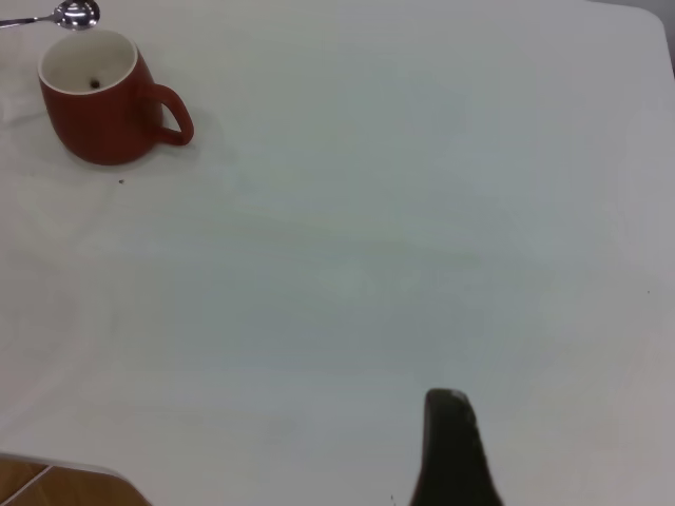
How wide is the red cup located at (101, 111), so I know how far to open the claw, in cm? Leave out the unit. 8.8
